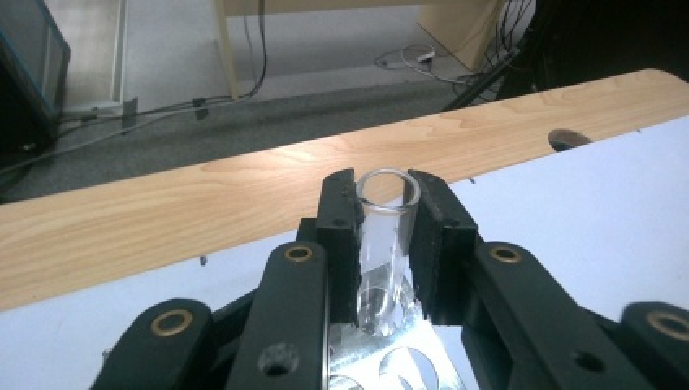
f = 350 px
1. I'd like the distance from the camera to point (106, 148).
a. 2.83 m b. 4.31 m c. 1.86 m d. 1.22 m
d
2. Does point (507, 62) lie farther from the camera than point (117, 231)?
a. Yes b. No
a
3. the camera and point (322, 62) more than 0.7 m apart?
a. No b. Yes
b
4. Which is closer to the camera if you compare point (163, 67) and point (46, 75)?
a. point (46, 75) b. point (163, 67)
a
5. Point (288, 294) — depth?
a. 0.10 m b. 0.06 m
b
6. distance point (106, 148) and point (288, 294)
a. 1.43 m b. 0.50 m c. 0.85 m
a
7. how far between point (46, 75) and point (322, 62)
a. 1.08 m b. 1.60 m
a
